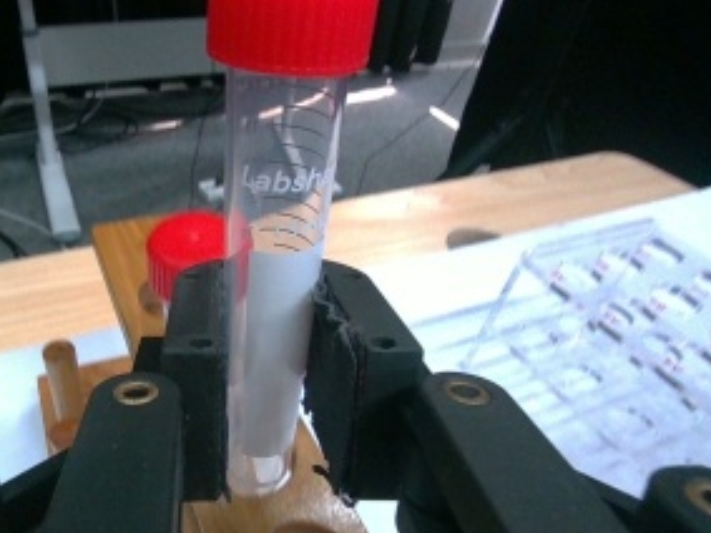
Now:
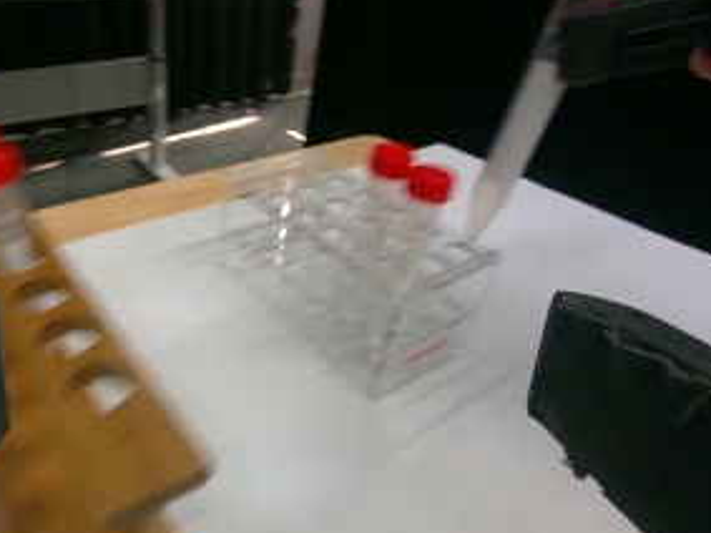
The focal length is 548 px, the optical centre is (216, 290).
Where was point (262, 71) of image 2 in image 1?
[409, 36]
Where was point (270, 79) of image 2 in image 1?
[416, 46]
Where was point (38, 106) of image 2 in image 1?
[167, 62]
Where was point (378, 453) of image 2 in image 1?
out of view
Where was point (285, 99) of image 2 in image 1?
[429, 70]
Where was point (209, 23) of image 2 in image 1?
out of view
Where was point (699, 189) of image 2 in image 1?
out of view
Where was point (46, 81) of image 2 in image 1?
[178, 35]
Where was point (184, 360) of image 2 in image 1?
out of view
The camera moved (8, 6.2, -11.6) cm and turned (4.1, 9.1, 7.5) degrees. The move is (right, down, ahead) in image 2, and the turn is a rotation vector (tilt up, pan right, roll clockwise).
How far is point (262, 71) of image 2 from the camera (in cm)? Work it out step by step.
Same point in image 1: (409, 36)
Lens distortion: small
With the camera's turn undone = (409, 36) rotated by (-4.1, -9.1, -7.5) degrees = (282, 75)
Shift in x = 282 − 262 = 20 px
Pixels from centre = 282 − 216 = 66 px
Depth = (focal length × move right − pixels from centre × move ahead) ÷ shift = (548 × 8 − 66 × (-11.6)) ÷ 20 = (4384 − (-765.6)) ÷ 20 = 5149.6 ÷ 20 = 257.5 cm
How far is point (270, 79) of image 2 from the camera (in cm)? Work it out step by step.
Same point in image 1: (416, 46)
Lens distortion: small
With the camera's turn undone = (416, 46) rotated by (-4.1, -9.1, -7.5) degrees = (290, 83)
Shift in x = 290 − 270 = 20 px
Pixels from centre = 290 − 216 = 74 px
Depth = (focal length × move right − pixels from centre × move ahead) ÷ shift = (548 × 8 − 74 × (-11.6)) ÷ 20 = (4384 − (-858.4)) ÷ 20 = 5242.4 ÷ 20 = 262.1 cm
